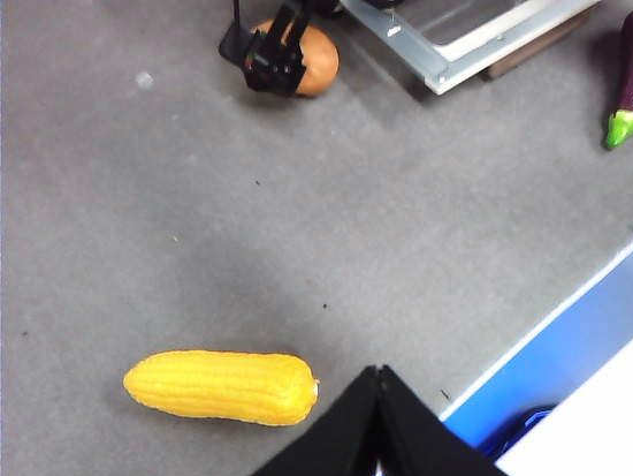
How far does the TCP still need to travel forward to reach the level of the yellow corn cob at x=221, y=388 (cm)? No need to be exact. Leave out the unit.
19

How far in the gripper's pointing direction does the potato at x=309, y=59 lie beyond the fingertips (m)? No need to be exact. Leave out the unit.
0.40

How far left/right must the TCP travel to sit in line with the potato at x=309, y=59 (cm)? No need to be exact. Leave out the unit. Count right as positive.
-6

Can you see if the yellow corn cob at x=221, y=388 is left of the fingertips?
Yes

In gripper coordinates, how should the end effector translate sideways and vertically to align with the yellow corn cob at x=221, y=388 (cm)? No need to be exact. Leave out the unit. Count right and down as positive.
[-10, 12]

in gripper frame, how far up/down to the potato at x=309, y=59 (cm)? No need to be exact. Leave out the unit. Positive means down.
-9

